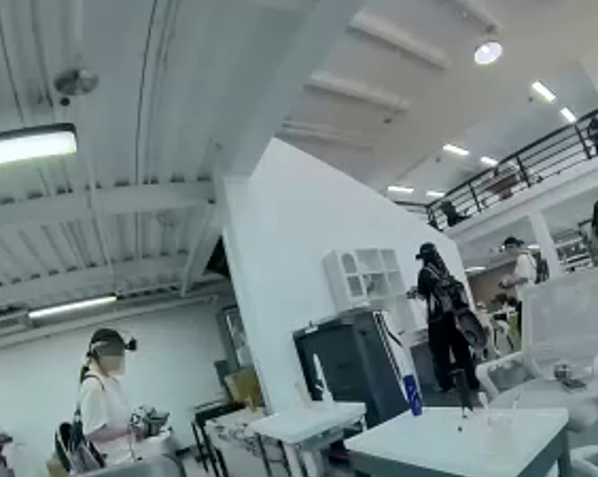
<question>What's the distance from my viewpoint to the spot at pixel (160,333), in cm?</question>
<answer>411.1</answer>
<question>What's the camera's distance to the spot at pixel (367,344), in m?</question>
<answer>1.989</answer>
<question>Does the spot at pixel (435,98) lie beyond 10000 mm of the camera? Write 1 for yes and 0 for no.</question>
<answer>0</answer>
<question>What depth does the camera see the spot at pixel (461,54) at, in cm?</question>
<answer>575.3</answer>
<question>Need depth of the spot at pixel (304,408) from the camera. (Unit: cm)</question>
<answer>182.1</answer>
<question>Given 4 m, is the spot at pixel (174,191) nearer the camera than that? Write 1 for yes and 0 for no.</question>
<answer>1</answer>
